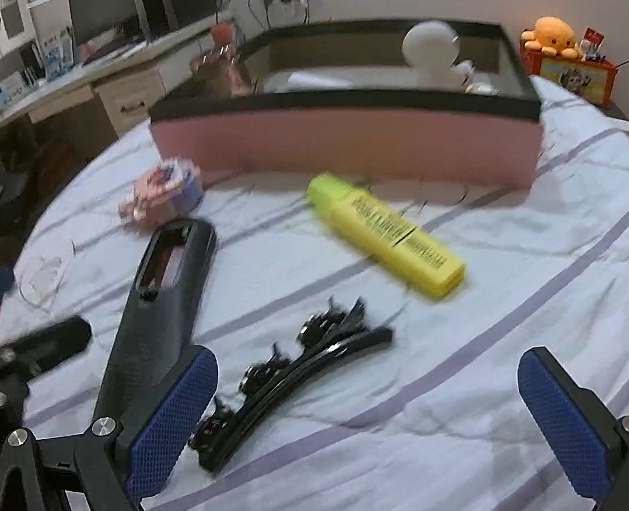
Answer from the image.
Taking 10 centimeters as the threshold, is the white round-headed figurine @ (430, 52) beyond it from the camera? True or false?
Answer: true
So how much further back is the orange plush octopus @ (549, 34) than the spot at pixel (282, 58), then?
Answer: 37.9 centimeters
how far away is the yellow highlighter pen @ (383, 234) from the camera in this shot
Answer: 16.7 centimeters
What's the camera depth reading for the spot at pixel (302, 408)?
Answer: 12.6 centimeters
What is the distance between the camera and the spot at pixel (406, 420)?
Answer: 11.4 centimeters
